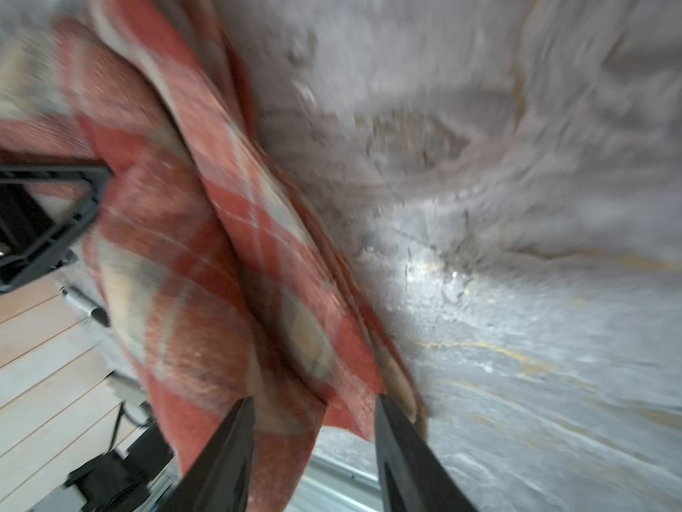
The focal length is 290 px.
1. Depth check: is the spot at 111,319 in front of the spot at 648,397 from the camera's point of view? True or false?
False
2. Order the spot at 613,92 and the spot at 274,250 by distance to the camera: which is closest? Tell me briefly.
It looks like the spot at 613,92 is nearer.
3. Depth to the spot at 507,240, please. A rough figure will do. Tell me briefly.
Its depth is about 11 cm.
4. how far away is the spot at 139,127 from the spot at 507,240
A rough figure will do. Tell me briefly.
Around 16 cm, point to point.
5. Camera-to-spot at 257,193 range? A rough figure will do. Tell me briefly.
The camera is 12 cm from the spot at 257,193.
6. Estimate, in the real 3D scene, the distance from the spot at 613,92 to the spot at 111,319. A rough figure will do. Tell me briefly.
About 20 cm, straight-line.
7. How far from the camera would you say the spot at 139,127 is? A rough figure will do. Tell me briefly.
The camera is 13 cm from the spot at 139,127.
